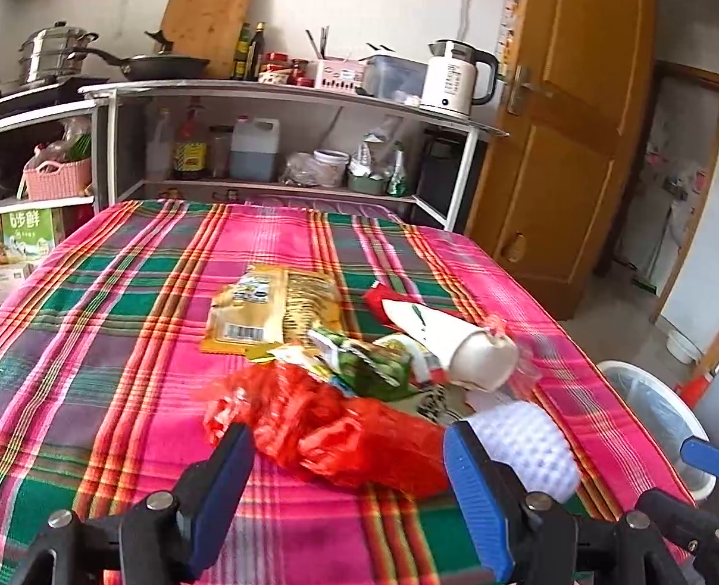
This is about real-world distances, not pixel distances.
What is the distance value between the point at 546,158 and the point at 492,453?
4.235 ft

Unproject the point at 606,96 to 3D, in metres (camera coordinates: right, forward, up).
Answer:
(0.979, 1.058, 0.809)

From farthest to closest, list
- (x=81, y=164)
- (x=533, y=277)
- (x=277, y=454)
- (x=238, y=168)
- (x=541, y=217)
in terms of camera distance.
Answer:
(x=533, y=277)
(x=541, y=217)
(x=238, y=168)
(x=81, y=164)
(x=277, y=454)

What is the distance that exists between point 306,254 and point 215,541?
357 millimetres

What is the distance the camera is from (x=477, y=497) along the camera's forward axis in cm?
7.9

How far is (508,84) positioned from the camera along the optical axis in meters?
0.99

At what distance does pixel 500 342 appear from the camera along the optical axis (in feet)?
0.67

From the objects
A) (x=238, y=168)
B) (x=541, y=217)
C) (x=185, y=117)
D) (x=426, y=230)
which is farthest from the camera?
(x=541, y=217)

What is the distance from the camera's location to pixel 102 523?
2.23 inches

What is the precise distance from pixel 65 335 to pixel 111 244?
0.17 metres

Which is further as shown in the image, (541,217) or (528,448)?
(541,217)

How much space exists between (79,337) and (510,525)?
0.935ft

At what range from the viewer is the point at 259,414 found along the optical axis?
152mm

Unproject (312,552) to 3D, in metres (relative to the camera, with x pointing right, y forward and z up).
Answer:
(-0.020, 0.130, -0.113)

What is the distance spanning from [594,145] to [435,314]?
1.43 meters

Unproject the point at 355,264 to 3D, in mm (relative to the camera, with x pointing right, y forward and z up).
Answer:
(-5, 409, 32)

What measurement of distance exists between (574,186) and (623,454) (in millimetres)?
1336

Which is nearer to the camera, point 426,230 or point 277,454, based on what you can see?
point 277,454

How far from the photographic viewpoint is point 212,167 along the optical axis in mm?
1135

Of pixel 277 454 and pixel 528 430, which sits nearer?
pixel 277 454

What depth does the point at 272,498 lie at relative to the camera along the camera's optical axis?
15.2cm

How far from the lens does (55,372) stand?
17.9 cm

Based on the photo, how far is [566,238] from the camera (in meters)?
1.36
